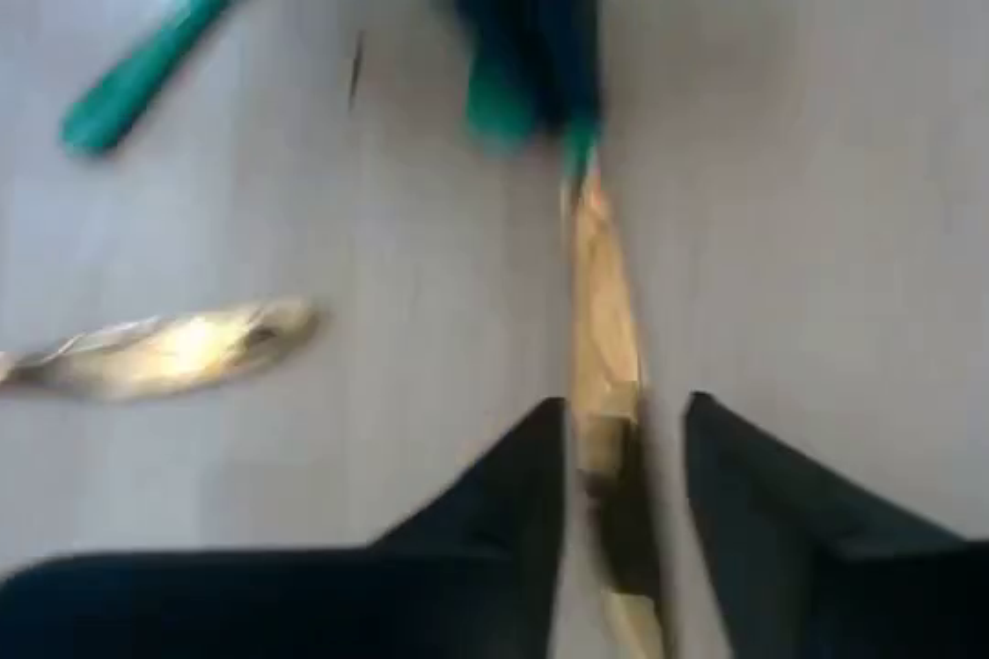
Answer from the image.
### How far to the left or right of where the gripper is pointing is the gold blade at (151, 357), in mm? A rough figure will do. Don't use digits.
one hundred thirty-nine millimetres to the left

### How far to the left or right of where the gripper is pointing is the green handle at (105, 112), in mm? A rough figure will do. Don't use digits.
one hundred sixty-nine millimetres to the left

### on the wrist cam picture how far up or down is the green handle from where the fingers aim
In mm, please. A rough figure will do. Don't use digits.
fifty-five millimetres up

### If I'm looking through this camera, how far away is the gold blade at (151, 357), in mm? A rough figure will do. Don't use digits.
one hundred eighty millimetres

